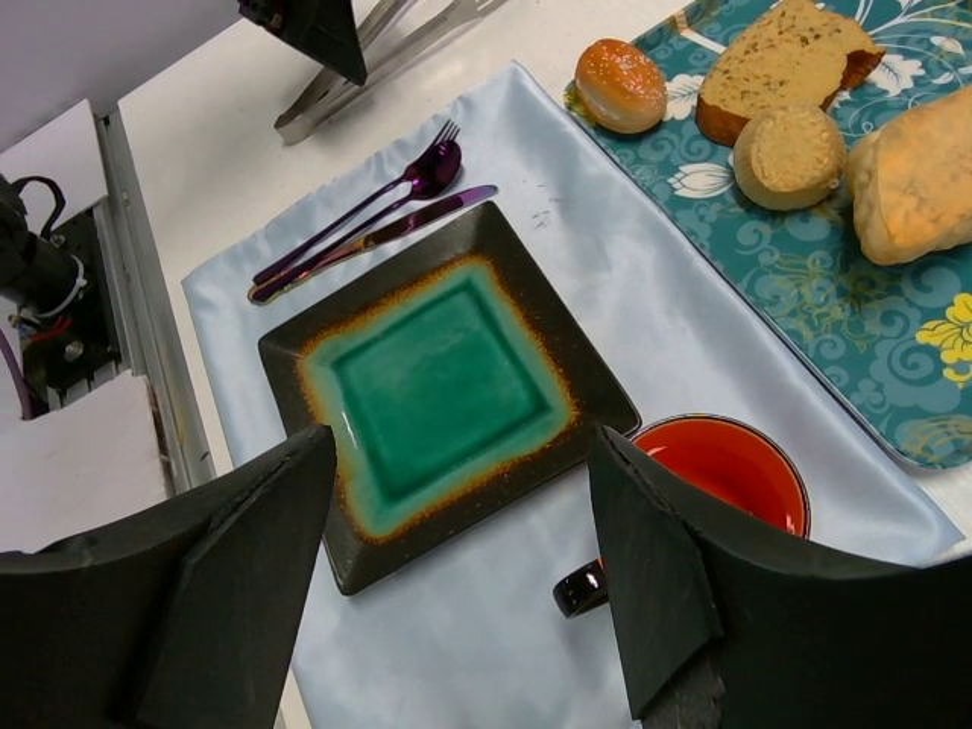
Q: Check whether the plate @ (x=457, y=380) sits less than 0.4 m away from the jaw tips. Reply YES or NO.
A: YES
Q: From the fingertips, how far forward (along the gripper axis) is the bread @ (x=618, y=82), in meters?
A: 0.347 m
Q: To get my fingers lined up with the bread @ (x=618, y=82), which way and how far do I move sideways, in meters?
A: Right by 0.099 m
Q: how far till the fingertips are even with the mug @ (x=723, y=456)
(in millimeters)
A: 73 mm
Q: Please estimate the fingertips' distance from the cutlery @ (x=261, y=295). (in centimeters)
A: 40.1 cm
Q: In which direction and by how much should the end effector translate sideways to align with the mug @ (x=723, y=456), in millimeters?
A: Right by 124 mm
